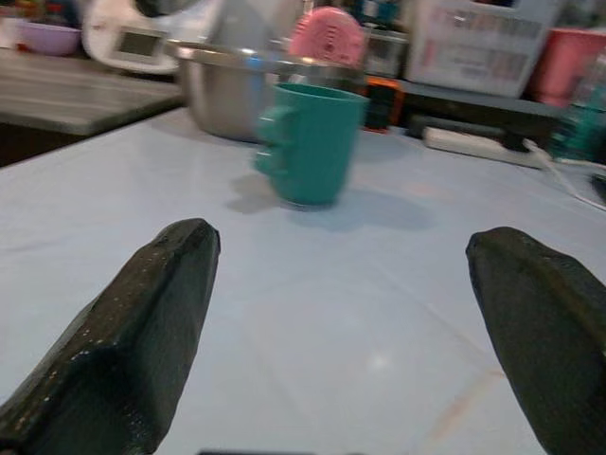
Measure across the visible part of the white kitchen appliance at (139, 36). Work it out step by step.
True span ≈ 28.6 cm
Edge pixels: (82, 36), (208, 36)
Span in pixels = 208 − 82 = 126 px
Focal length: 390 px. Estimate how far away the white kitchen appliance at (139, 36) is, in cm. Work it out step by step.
Depth = focal length × true span ÷ span in pixels = 390 × 28.6 ÷ 126 = 88.5 cm
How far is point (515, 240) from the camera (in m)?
0.088
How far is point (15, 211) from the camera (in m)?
0.267
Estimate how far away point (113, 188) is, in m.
0.324
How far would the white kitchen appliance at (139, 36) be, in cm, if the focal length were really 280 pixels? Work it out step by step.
Depth = focal length × true span ÷ span in pixels = 280 × 28.6 ÷ 126 = 63.6 cm
